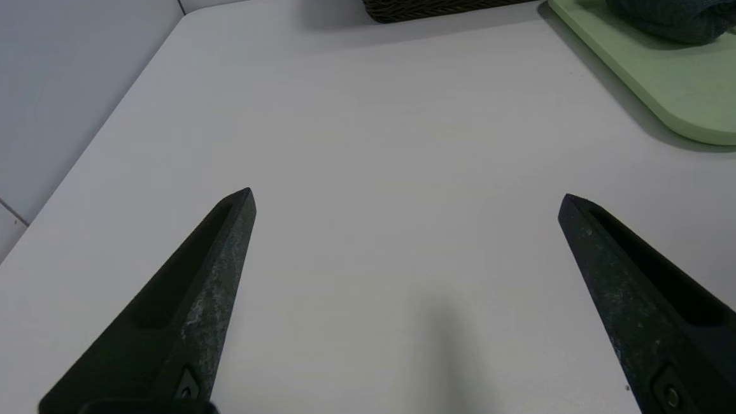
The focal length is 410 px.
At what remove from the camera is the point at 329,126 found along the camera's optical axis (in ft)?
1.049

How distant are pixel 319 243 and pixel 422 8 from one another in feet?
1.016

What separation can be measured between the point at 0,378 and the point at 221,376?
0.119 m

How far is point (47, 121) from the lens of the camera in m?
0.323

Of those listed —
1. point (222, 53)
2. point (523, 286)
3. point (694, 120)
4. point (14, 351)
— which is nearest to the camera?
point (523, 286)

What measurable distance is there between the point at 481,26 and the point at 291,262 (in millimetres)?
313

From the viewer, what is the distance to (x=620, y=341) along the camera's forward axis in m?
0.090

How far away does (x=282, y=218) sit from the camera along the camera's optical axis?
0.839 feet

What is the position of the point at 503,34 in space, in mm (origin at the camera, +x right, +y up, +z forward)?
(128, 162, 386)

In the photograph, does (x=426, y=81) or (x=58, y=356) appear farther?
(x=426, y=81)

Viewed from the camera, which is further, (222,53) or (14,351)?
(222,53)

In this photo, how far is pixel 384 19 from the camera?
438 millimetres

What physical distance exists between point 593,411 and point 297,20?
48.6 cm

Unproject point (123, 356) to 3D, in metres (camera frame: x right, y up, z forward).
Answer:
(-0.040, -0.024, 0.066)

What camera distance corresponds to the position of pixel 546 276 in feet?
0.645

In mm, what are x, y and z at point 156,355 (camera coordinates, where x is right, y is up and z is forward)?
(-34, -24, 66)

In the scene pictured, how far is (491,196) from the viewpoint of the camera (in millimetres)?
239

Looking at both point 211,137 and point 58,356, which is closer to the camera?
point 58,356

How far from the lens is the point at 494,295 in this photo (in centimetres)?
19.4

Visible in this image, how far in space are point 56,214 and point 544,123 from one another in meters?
0.351

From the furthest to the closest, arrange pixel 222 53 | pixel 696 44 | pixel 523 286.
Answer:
1. pixel 222 53
2. pixel 696 44
3. pixel 523 286

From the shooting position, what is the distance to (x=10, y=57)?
0.985 feet

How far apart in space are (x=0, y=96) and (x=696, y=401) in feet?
1.298
